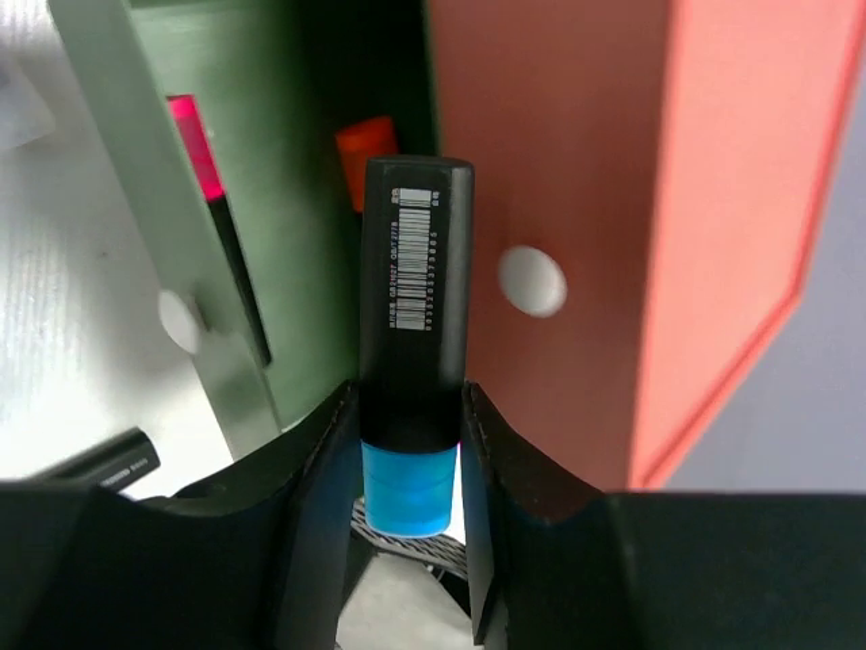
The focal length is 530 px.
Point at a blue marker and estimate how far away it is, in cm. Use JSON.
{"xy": [416, 249], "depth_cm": 12.1}
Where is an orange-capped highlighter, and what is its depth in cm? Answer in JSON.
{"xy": [368, 138], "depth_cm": 21.2}
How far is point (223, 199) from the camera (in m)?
0.188
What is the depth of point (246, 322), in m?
0.149
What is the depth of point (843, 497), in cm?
3.4
